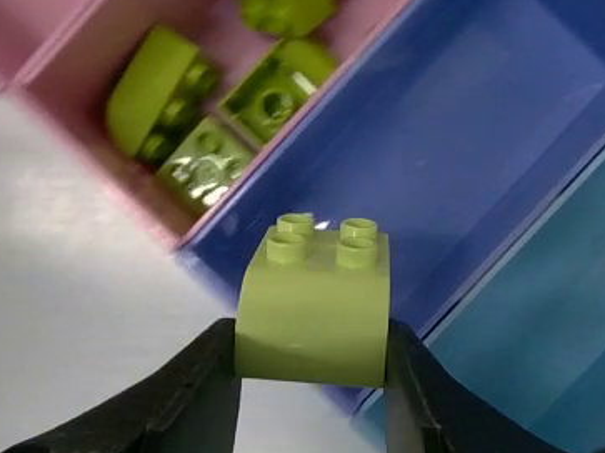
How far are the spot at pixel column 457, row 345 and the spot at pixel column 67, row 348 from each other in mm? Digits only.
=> 165
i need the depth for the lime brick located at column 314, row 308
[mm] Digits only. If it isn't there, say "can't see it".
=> 136
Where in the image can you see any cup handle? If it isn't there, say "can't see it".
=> can't see it
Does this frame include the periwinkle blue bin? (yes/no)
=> Yes.
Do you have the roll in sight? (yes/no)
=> No.
